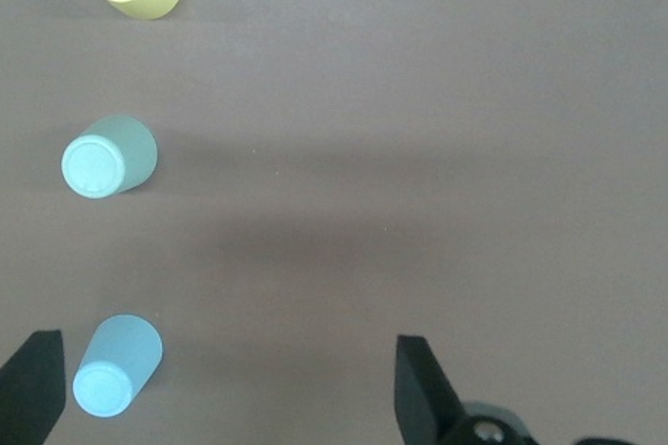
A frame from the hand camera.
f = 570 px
**Question:** Set the gripper width for the light blue cup located at <120, 359>: how wide is it, in mm? Tell me briefly.
**Answer:** 64 millimetres wide.

**Question:** Give me a length estimate for the light blue cup located at <120, 359>. I need it in mm. Tell me briefly.
**Answer:** About 101 millimetres, I think.

